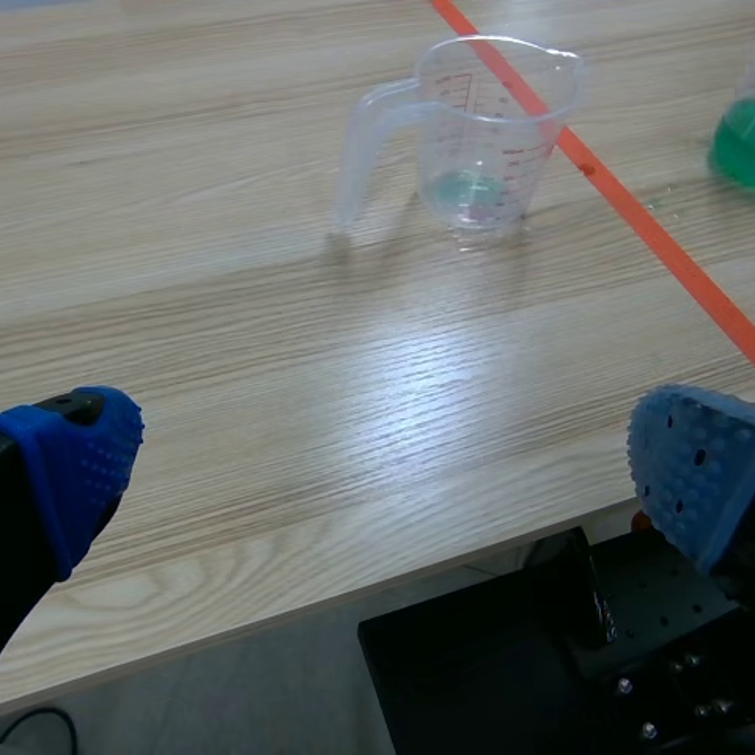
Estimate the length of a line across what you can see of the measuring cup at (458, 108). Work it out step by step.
True size ≈ 11.1 cm
Endpoints: (455, 226), (461, 37)
Apparent size = √((461 − 455)² + (226 − 37)²) = 189 px
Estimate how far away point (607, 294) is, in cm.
36.5
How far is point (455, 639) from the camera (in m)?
0.47
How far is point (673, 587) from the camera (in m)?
0.47
